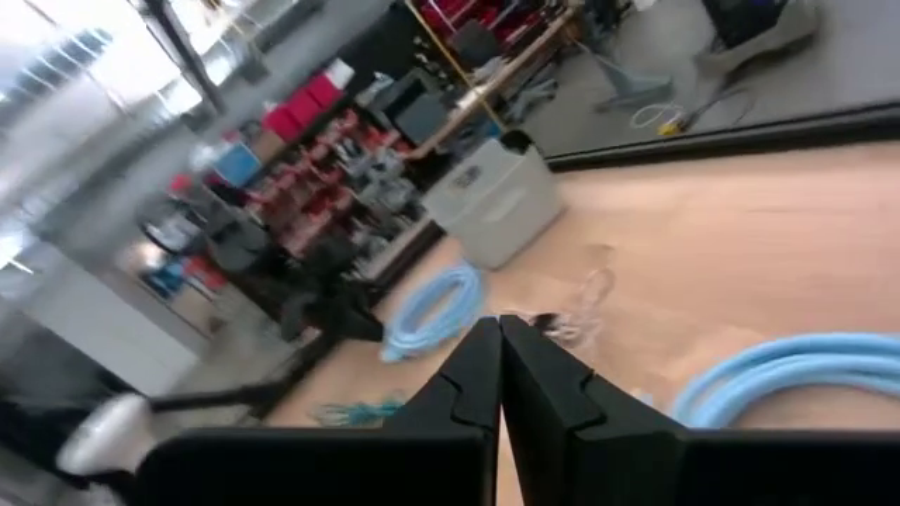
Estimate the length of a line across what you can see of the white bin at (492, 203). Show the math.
Real span ≈ 12.8 cm
Edges: (455, 236), (543, 160)
Apparent span = sqrt((543 - 455)^2 + (236 - 160)^2) = 116 px
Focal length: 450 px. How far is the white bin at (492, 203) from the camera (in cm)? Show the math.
Distance from the camera = focal length * real span / apparent span = 450 * 12.8 / 116 = 49.7 cm
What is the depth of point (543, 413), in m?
0.07
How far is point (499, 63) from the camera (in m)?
2.59
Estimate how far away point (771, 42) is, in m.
2.12
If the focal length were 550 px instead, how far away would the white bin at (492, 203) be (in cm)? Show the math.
Distance from the camera = focal length * real span / apparent span = 550 * 12.8 / 116 = 60.7 cm
